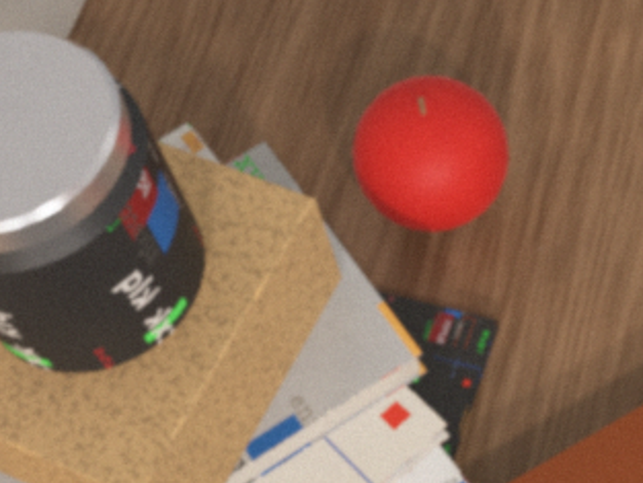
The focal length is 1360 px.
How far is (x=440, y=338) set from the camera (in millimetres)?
636

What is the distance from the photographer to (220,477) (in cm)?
54.2

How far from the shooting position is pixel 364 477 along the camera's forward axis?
0.560m

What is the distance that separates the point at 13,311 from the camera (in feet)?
1.521
